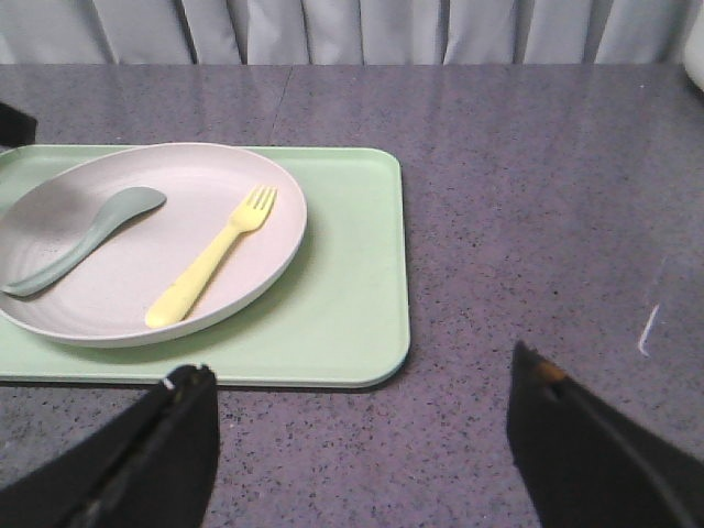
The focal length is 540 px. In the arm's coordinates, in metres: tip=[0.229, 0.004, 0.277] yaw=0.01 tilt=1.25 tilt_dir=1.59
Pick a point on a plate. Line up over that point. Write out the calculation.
Plate: pixel (96, 307)
Where the gripper would land: below the image
Offset right in the image ~ -0.184 m
Offset up in the image ~ 0.196 m
Image right, in the arm's axes = (cos(yaw), sin(yaw)) = (cos(0.01), sin(0.01)) = (1.000, 0.010)
Image up, in the arm's axes = (-sin(yaw), cos(yaw)) = (-0.010, 1.000)
Move = offset right * image right + offset up * image up = -0.184 * (1.000, 0.010) + 0.196 * (-0.010, 1.000) = (-0.186, 0.194) m
Target = tip + move = (0.229, 0.004) + (-0.186, 0.194) = (0.043, 0.198) m
Length of the move = sqrt((-0.186)**2 + 0.194**2) = 0.269 m
Lined up before the move (within 0.02 m)? 0.269 >= 0.02, so no
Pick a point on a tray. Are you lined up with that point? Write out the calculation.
Tray: pixel (328, 327)
Where the gripper would land: below the image
Offset right in the image ~ -0.025 m
Offset up in the image ~ 0.175 m
Image right, in the arm's axes = (cos(yaw), sin(yaw)) = (cos(0.01), sin(0.01)) = (1.000, 0.010)
Image up, in the arm's axes = (-sin(yaw), cos(yaw)) = (-0.010, 1.000)
Move = offset right * image right + offset up * image up = -0.025 * (1.000, 0.010) + 0.175 * (-0.010, 1.000) = (-0.027, 0.175) m
Target = tip + move = (0.229, 0.004) + (-0.027, 0.175) = (0.202, 0.179) m
Length of the move = sqrt((-0.027)**2 + 0.175**2) = 0.177 m
Lined up (within 0.02 m)? 0.177 >= 0.02, so no
